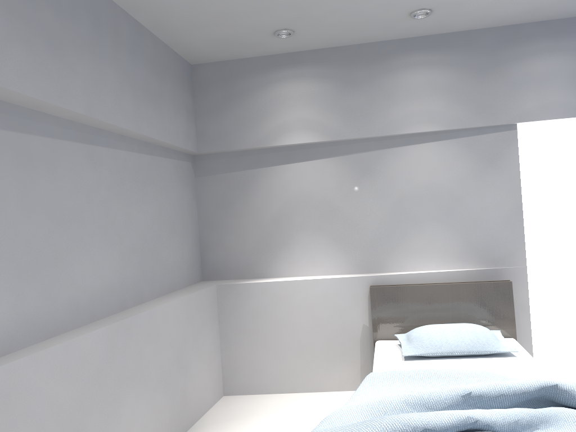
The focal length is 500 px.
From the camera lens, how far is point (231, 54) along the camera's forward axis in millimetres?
4046

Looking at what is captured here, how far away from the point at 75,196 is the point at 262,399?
218cm

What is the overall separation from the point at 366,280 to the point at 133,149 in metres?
1.99

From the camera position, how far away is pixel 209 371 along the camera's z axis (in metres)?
3.80

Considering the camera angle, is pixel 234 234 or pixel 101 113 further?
pixel 234 234

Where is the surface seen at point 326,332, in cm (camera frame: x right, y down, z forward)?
(31, 93, 396)

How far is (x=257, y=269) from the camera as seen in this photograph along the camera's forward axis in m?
4.25

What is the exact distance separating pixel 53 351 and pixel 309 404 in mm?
2086

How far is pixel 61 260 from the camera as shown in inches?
99.0

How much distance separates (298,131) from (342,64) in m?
0.63

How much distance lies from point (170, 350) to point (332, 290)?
1358 millimetres

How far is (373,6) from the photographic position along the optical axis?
329 cm

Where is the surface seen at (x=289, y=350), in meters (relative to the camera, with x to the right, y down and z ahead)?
(0.02, 1.07, 3.98)

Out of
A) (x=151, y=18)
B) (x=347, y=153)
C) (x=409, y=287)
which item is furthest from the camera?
(x=347, y=153)

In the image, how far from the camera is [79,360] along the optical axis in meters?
2.39

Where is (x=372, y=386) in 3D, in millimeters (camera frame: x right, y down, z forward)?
(452, 912, 2664)

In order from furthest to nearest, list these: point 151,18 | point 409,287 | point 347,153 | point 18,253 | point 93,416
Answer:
1. point 347,153
2. point 409,287
3. point 151,18
4. point 93,416
5. point 18,253

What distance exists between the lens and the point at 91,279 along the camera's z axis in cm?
275

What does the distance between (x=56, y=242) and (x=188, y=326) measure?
1.30 metres

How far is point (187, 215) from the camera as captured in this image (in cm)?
412

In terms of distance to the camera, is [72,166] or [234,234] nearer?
[72,166]

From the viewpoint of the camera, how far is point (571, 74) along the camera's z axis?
3735 mm

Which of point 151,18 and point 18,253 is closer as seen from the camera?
point 18,253
